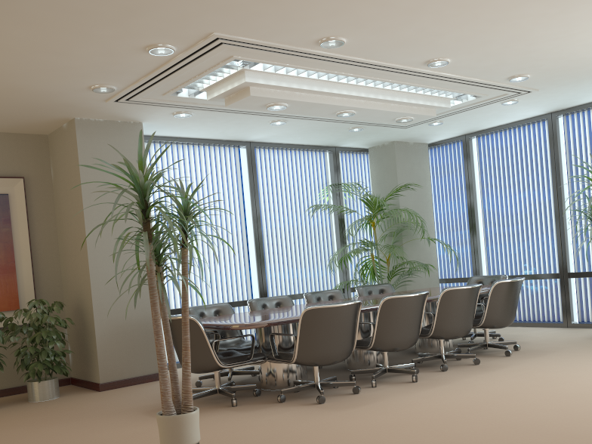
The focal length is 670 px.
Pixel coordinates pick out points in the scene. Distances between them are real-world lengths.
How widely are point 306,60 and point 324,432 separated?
327 centimetres

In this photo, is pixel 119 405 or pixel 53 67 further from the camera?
pixel 119 405

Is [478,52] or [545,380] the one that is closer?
[545,380]

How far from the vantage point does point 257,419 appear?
5272 mm

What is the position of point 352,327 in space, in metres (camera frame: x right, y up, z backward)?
(0.50, -0.94, -5.85)

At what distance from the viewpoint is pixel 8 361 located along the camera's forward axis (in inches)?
305

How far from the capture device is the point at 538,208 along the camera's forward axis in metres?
9.64

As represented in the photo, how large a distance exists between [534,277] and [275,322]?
525 centimetres

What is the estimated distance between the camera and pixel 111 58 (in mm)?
5715

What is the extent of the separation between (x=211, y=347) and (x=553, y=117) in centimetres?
614

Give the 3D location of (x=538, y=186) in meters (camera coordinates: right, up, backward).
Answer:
(3.56, 0.52, -9.69)

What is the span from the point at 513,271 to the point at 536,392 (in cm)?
494

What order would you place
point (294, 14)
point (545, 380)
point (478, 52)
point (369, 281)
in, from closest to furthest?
1. point (294, 14)
2. point (545, 380)
3. point (478, 52)
4. point (369, 281)

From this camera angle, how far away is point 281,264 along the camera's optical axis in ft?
32.8

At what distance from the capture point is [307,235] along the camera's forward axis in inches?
407

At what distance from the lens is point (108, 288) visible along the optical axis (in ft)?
24.9

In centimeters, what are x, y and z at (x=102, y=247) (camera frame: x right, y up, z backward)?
(-217, -29, -760)

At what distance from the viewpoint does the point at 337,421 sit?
4936 millimetres

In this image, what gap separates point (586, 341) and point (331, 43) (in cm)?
478

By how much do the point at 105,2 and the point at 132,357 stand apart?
14.2 ft

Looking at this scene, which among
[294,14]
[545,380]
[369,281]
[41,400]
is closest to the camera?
[294,14]

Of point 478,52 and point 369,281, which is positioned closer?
point 478,52

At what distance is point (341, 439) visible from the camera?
14.5 ft
